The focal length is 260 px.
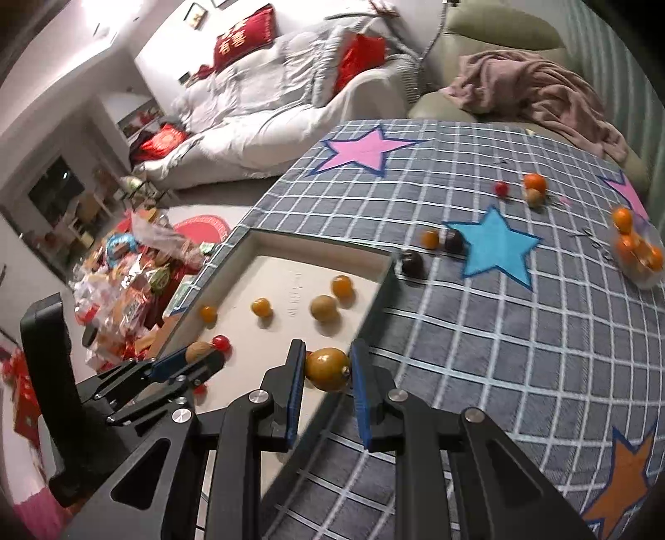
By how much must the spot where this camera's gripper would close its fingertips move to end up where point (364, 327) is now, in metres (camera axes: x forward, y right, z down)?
(0.084, 0.031, 0.001)

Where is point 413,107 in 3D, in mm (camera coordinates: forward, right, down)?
(710, 308, -626)

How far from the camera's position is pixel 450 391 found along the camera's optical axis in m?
0.181

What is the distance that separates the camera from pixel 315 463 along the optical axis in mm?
178

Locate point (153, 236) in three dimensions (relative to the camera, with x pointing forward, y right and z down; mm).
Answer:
(593, -485, -132)

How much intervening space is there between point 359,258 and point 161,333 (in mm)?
303

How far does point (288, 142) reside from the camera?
3.527 feet

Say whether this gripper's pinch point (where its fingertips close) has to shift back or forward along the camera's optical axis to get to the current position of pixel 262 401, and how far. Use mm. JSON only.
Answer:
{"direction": "back", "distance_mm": 58}

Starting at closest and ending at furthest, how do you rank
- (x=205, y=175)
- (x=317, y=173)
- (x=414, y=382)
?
(x=414, y=382) < (x=317, y=173) < (x=205, y=175)

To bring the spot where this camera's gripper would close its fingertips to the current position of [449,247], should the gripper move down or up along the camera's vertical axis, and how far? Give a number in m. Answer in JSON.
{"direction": "up", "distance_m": 0.076}

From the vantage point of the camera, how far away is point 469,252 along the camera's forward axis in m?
0.251

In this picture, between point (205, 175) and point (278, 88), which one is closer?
point (278, 88)

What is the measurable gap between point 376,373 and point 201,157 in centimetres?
187.0

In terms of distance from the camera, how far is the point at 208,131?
1569 mm

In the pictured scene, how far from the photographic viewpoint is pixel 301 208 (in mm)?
390

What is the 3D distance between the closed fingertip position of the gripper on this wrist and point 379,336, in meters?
0.111

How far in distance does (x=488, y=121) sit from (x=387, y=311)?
2.617 feet

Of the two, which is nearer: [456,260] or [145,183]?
[456,260]

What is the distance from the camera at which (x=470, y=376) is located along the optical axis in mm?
181

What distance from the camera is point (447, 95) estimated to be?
0.648 metres

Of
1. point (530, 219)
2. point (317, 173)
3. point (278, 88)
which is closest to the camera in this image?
point (530, 219)

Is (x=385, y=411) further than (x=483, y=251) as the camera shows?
No

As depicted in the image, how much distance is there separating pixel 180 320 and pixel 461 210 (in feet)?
1.254

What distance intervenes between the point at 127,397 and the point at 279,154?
4.170 feet

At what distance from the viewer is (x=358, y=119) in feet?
2.664

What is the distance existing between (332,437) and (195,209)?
215.3cm

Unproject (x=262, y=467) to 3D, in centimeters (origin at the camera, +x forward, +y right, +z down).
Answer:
(18.2, -5.7, 16.5)
